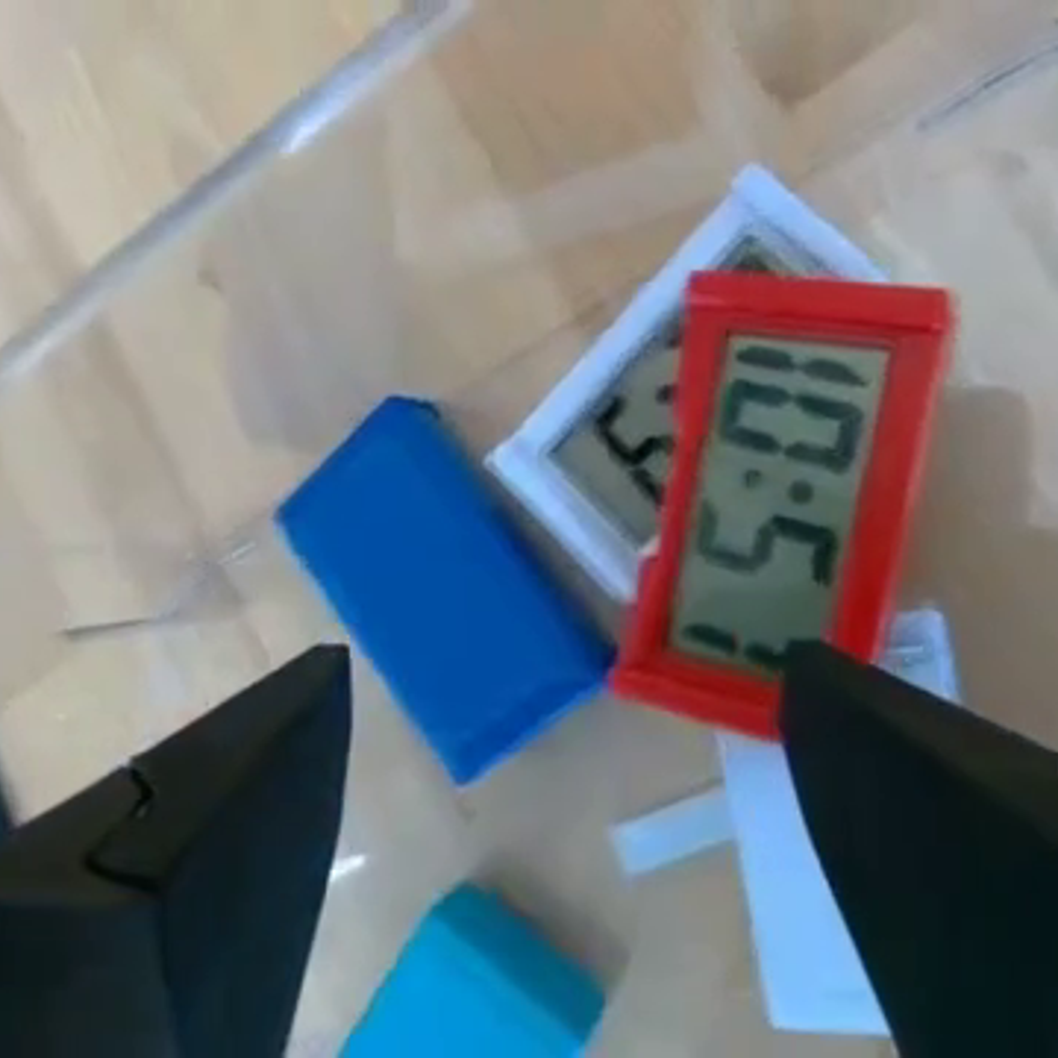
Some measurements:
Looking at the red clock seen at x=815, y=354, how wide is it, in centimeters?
My estimate is 3.1 centimeters.

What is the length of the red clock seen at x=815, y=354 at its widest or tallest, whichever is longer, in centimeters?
Probably 6.2 centimeters.

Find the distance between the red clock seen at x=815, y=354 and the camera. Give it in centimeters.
I'd estimate 12.7 centimeters.

